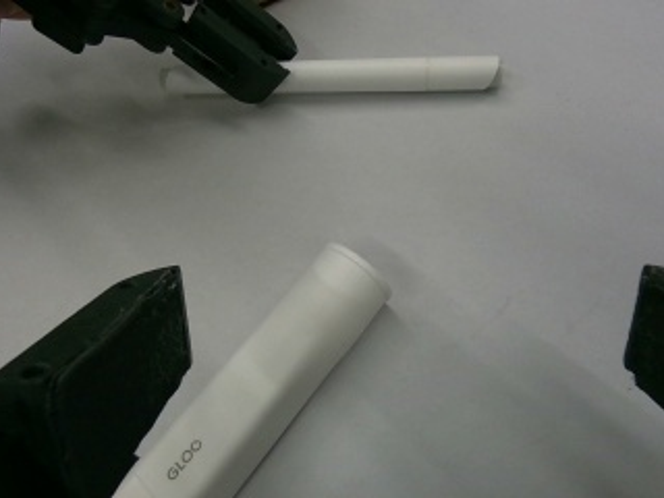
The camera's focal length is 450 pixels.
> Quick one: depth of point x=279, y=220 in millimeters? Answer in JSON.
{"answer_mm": 167}
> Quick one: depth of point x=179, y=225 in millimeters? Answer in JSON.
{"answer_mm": 178}
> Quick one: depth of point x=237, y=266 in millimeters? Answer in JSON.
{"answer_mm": 161}
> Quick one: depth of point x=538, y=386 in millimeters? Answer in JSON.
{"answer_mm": 118}
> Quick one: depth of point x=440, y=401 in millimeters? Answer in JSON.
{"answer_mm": 122}
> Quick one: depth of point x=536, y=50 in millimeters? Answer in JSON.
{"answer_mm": 182}
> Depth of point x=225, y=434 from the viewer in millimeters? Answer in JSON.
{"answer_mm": 113}
